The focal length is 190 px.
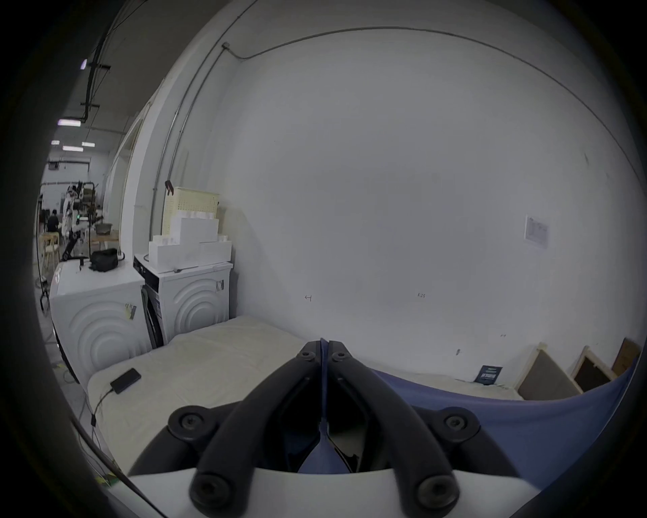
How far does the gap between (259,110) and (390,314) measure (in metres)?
1.854

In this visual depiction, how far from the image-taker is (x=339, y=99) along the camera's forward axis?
3.273ft

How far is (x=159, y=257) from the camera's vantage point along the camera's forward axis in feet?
2.529

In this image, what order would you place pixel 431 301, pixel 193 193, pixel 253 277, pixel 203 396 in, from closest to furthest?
pixel 203 396 < pixel 431 301 < pixel 193 193 < pixel 253 277

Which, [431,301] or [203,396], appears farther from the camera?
[431,301]

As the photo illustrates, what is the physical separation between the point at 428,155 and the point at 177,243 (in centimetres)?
149.0

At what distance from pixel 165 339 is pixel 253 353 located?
55.8cm

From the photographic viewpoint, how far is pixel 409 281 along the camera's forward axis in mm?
953

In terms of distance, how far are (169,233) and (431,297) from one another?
5.194 feet

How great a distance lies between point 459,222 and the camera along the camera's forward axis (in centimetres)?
82.6

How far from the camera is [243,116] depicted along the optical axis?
4.335ft

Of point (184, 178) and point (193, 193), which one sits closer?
point (193, 193)

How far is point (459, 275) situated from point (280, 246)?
109.4 cm

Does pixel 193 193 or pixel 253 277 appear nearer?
pixel 193 193

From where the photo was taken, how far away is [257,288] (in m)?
1.352

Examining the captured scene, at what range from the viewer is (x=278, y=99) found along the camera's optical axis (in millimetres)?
1173

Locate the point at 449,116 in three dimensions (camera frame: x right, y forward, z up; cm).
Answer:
(73.9, 75.4, 84.4)

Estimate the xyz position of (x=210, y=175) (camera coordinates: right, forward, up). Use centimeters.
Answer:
(-109.1, 151.1, 80.5)

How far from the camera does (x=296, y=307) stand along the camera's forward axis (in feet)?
4.049

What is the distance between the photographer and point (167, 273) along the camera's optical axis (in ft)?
2.697

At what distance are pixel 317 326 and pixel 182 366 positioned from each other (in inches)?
32.70

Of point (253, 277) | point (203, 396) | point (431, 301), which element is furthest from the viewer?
point (253, 277)

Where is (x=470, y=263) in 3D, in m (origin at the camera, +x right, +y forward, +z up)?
(0.772, 0.817, -0.022)
